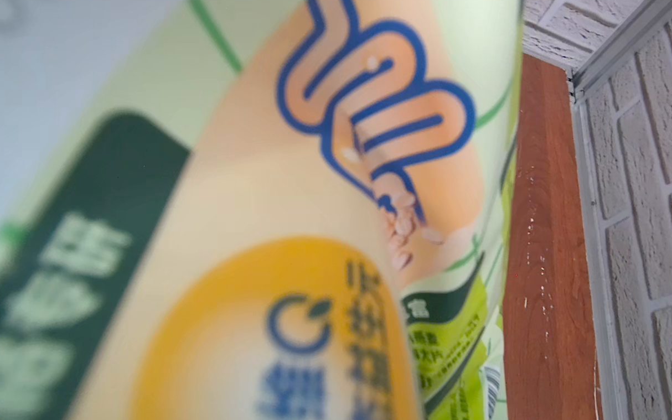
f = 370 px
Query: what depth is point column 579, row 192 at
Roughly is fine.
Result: about 47 centimeters
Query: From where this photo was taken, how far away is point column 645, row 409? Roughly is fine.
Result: about 34 centimeters
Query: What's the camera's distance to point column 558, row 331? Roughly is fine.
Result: about 38 centimeters
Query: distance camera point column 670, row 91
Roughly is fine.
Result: about 40 centimeters
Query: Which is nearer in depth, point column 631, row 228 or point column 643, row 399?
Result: point column 643, row 399
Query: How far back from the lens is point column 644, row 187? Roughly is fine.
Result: about 40 centimeters
